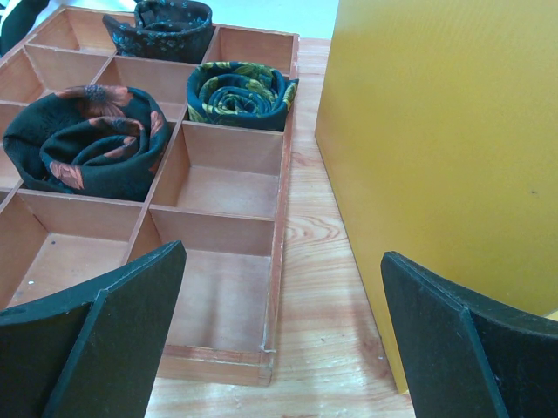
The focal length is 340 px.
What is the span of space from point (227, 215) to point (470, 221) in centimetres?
14.0

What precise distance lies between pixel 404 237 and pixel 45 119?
23.7 centimetres

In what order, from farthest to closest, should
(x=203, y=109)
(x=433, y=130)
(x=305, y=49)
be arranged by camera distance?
(x=305, y=49) > (x=203, y=109) > (x=433, y=130)

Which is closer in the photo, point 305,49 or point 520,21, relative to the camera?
point 520,21

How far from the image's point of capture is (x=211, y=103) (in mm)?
286

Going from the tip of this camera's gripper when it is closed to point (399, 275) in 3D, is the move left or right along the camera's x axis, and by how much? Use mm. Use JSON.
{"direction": "right", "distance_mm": 44}

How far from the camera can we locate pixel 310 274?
248 mm

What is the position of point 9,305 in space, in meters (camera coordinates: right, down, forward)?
(-0.174, 0.059, 0.212)

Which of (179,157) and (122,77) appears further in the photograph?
(122,77)

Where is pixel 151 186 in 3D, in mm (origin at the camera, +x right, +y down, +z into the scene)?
(-87, -17, 223)

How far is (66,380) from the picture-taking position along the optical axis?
0.070m

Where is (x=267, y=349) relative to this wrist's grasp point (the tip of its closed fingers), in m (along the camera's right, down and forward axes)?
(-0.008, 0.049, 0.017)

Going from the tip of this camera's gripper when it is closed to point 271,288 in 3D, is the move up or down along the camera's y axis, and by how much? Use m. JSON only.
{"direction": "down", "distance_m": 0.024}

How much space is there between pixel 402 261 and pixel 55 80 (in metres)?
0.374

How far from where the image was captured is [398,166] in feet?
0.601

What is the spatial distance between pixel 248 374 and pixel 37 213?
0.583ft

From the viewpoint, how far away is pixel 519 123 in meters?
0.106

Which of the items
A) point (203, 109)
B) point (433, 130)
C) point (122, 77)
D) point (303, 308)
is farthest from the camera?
point (122, 77)

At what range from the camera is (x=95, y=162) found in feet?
0.746

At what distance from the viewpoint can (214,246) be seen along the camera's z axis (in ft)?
0.800

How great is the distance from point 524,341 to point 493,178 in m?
0.072

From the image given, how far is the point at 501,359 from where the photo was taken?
0.222 ft

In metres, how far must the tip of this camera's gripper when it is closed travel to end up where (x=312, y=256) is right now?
0.111

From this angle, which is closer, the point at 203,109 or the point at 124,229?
the point at 124,229

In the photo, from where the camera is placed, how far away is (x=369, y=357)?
21.6 centimetres

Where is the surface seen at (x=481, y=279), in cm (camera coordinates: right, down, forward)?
(7.4, 2.5, 12.7)

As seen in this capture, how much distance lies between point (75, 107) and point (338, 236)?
0.214m
